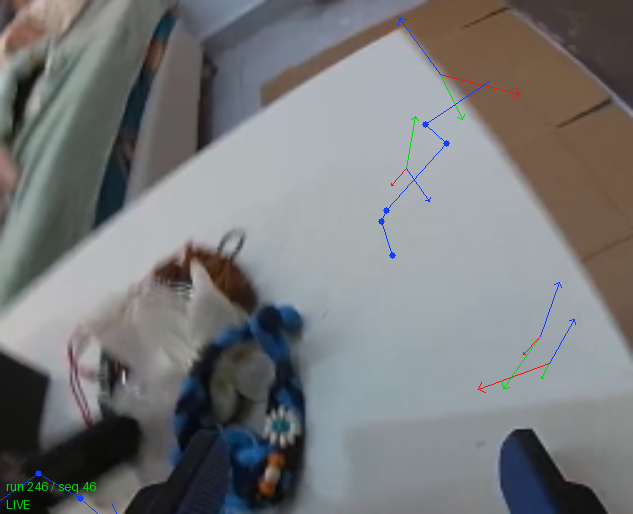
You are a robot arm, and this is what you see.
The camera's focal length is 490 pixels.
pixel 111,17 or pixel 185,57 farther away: Pixel 185,57.
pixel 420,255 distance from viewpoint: 180 mm.
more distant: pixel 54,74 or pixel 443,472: Pixel 54,74.
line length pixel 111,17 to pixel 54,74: 278 mm.
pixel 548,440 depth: 119 mm.
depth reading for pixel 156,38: 1213 mm.
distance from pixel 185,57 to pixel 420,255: 1406 mm.
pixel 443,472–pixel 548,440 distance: 33 mm.
